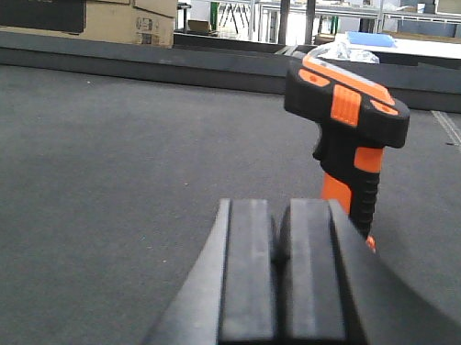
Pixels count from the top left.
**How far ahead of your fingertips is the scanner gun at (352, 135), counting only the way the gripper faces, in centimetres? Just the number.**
21.5

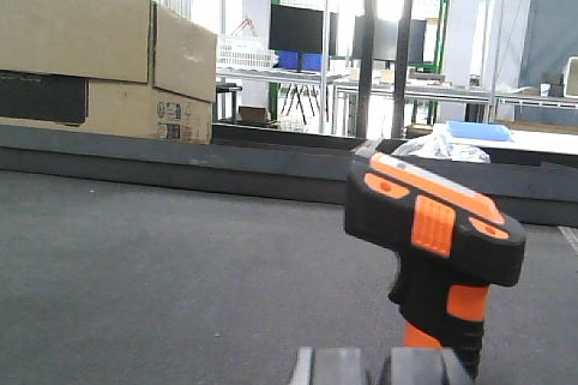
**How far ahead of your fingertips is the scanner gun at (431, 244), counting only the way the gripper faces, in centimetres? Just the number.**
18.3

